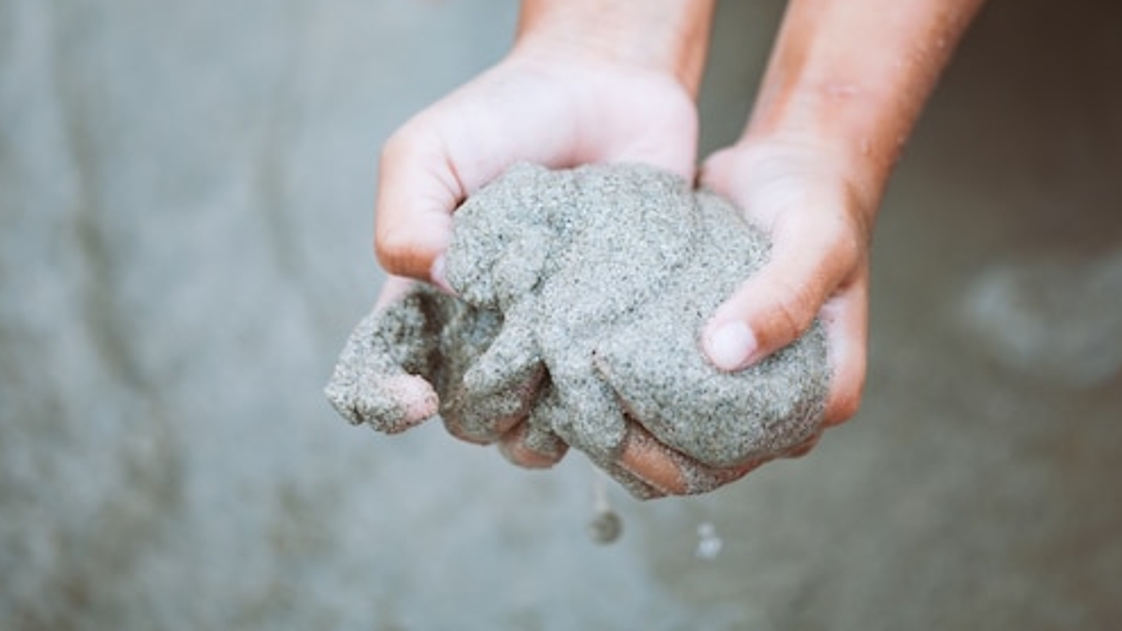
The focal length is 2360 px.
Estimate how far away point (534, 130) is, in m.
0.74
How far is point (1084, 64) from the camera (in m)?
1.03
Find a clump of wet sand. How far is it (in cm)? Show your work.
Location: (587, 327)
Edge pixels: (369, 318), (823, 341)
Size in the image = sqrt((823 - 369)**2 + (341 - 318)**2) = 455 px
Physical size ~ 13.5 cm
Depth = focal length * physical size / size in the image = 2360 * 13.5 / 455 = 70.0 cm
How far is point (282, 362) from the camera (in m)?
0.95
